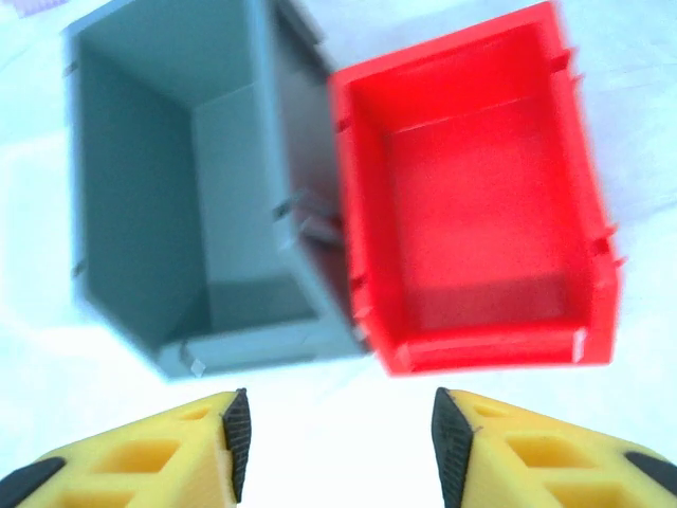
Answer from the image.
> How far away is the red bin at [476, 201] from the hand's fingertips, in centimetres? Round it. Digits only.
22
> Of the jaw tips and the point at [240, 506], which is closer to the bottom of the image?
the point at [240, 506]
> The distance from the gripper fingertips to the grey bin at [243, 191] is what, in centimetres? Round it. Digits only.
28
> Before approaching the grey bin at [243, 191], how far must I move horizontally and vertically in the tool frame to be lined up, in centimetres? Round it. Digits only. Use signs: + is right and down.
[-8, 3]
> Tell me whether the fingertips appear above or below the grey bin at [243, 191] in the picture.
below
